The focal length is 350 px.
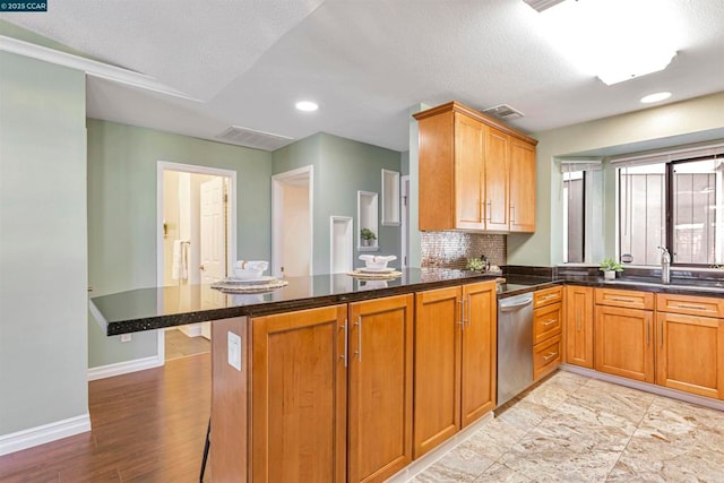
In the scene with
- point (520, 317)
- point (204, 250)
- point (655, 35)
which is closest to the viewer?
point (655, 35)

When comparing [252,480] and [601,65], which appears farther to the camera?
[601,65]

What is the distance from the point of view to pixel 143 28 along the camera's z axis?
6.29 ft

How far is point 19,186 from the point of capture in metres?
2.23

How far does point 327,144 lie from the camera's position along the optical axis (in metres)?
4.11

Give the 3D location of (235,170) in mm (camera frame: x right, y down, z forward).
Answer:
(-1630, -921, 4496)

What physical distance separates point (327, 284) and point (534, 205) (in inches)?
121

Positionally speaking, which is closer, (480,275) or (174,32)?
(174,32)

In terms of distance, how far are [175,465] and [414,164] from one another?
281cm

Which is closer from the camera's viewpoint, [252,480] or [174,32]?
[252,480]

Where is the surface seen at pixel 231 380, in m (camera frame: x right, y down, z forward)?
(-0.51, 0.54, 1.34)

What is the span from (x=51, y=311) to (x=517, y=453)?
125 inches

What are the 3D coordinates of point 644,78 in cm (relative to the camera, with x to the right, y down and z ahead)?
(213, -123, 263)

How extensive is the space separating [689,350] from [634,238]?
4.40ft

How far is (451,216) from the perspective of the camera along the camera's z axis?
288 centimetres

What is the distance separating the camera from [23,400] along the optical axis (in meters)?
2.25

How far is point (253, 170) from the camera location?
467 cm

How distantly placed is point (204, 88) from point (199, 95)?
0.19 m

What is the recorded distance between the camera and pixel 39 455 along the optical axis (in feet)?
7.15

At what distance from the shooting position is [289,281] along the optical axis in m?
1.94

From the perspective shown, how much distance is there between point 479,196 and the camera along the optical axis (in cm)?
313

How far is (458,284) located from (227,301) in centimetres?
140

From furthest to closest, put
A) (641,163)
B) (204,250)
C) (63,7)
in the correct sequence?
(204,250), (641,163), (63,7)
